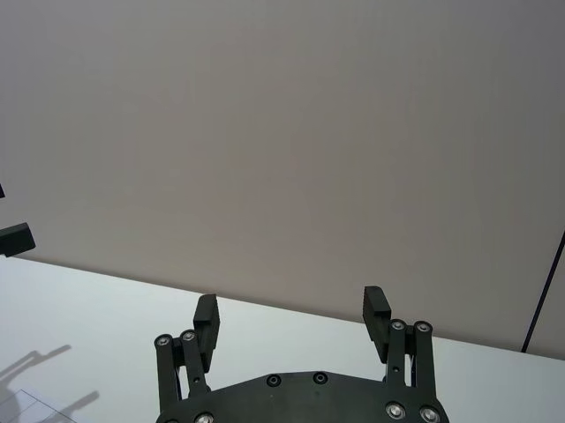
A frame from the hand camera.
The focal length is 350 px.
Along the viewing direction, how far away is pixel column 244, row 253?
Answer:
about 45.4 centimeters
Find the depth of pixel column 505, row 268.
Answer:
about 38.5 centimeters
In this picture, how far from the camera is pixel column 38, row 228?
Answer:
about 51.9 centimeters
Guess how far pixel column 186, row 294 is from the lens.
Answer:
about 47.6 centimeters
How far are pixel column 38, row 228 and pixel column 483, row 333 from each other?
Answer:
about 63.4 centimeters
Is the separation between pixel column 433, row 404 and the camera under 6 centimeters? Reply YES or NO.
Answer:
NO
